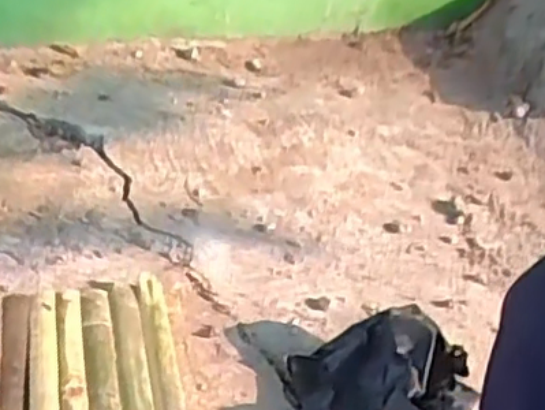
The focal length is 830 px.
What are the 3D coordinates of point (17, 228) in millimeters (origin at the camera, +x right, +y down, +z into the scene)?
(-328, 29, 1033)

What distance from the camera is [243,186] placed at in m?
1.179

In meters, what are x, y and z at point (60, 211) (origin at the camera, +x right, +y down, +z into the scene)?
(-0.281, 0.007, 1.076)

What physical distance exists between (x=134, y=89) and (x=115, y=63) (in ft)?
0.343

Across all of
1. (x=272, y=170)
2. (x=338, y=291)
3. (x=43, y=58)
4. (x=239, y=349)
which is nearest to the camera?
(x=239, y=349)

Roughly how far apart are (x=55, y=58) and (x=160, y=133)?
10.46 inches

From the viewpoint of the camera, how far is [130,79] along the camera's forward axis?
1324 millimetres

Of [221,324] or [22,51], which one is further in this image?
[22,51]

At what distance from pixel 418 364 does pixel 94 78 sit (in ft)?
2.407

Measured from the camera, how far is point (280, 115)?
1.312 meters

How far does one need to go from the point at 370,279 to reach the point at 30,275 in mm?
429

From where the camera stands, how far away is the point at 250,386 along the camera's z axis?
0.881 meters

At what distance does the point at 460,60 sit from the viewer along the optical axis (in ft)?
4.787

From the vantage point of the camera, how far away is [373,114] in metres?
1.346

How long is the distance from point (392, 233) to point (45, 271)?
47.3 centimetres

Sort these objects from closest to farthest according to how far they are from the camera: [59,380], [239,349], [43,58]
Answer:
[59,380], [239,349], [43,58]

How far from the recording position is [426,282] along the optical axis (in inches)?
42.96

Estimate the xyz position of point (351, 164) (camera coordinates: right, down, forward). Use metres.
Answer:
(0.114, -0.058, 1.251)

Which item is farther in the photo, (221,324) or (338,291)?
(338,291)

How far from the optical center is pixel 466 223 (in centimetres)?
119.7

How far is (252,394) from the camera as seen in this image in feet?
2.867

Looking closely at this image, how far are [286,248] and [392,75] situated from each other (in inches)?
17.83

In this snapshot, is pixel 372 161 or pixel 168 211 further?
pixel 372 161
